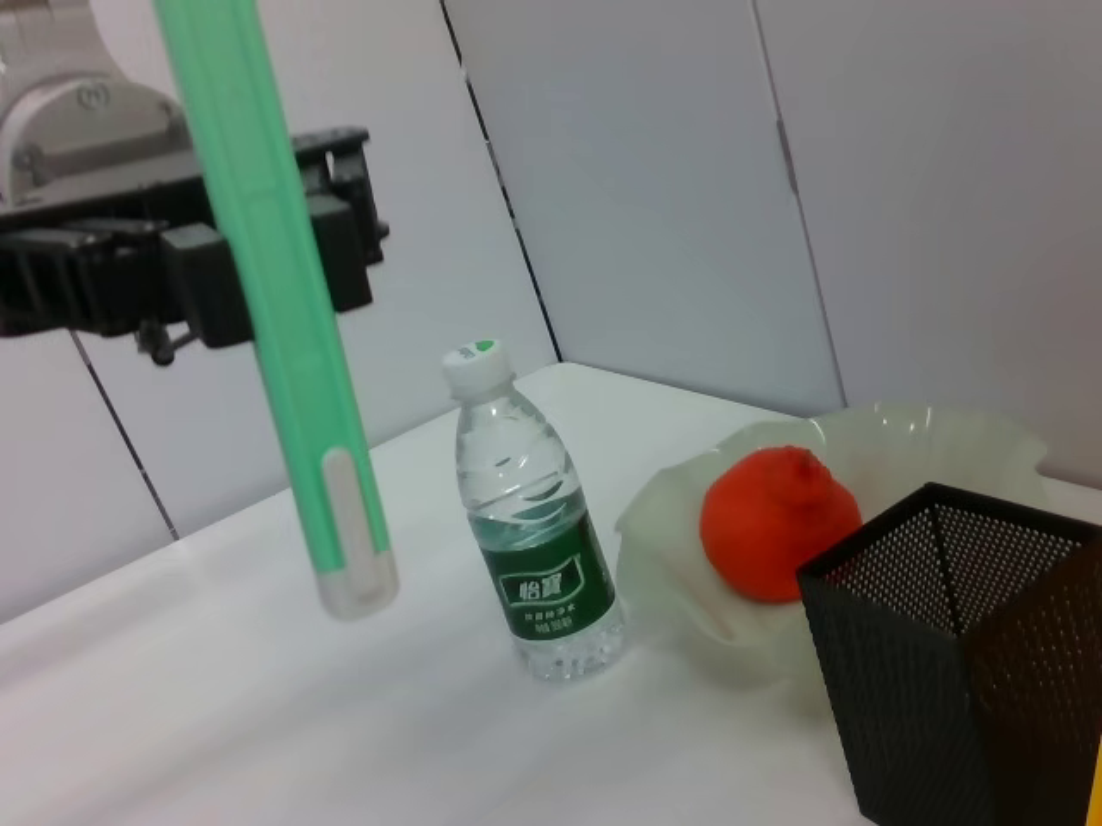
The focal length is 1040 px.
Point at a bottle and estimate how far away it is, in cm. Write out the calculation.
Location: (513, 468)
Endpoints: (472, 345), (581, 673)
Size in the image = √((581 - 472)² + (673 - 345)²) = 346 px
True size ≈ 17.8 cm
Depth = focal length × true size / size in the image = 1040 × 17.8 / 346 = 53.5 cm
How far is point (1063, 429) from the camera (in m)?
0.569
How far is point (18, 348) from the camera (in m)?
0.850
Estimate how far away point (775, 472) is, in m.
0.536
